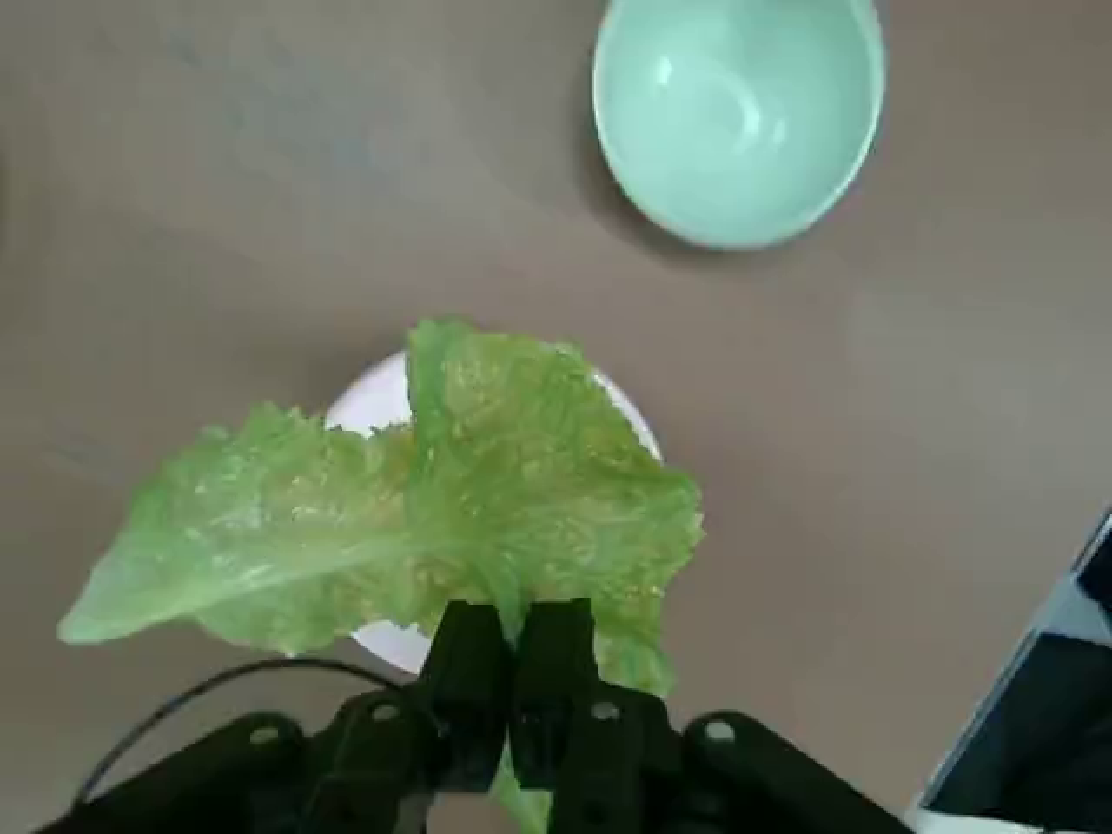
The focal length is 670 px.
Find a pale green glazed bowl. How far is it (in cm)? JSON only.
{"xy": [739, 105], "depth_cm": 31.7}
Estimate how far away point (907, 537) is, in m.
0.389
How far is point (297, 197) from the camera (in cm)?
31.1
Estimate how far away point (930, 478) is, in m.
0.382
